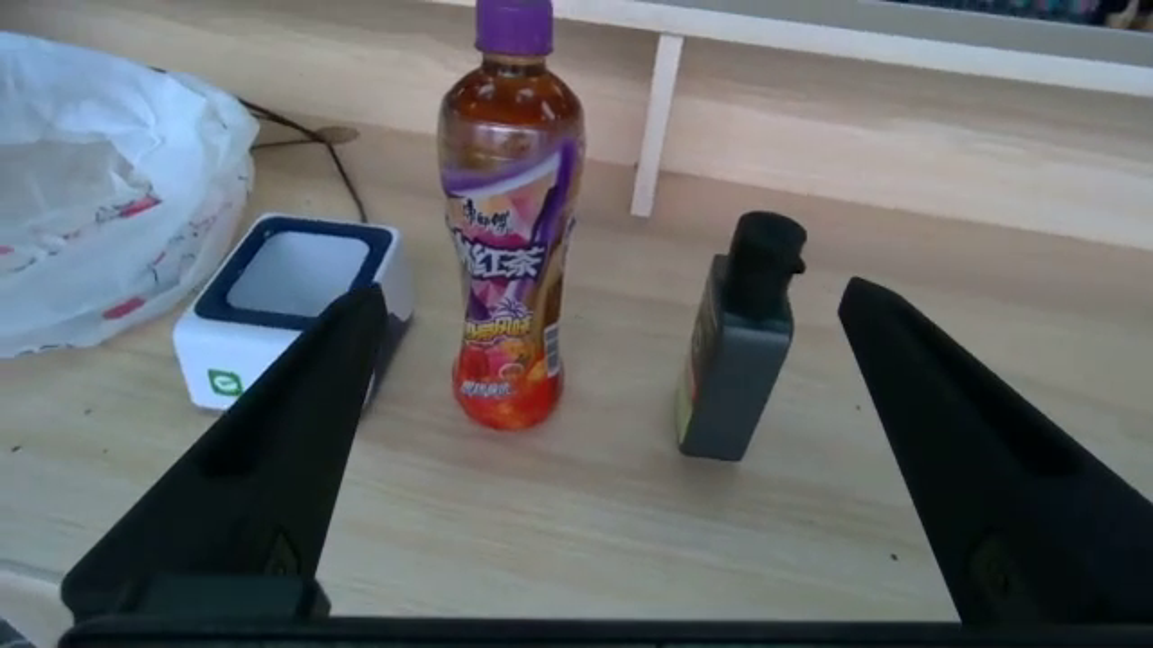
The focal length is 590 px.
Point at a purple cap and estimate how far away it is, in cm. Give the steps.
Pixel: (516, 27)
Endpoints: (476, 27), (552, 27)
Size in pixels = 552 − 476 = 76 px
Real size ≈ 2.8 cm
Distance = focal length × real size ÷ size in pixels = 590 × 2.8 ÷ 76 = 21.7 cm
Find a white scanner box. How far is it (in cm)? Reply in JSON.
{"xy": [289, 308], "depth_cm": 31.0}
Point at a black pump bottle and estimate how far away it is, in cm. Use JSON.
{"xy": [737, 351], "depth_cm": 27.3}
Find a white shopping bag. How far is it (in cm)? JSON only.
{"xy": [90, 180], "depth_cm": 49.3}
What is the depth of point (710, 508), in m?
0.306
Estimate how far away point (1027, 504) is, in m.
0.074
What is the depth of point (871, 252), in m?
0.506
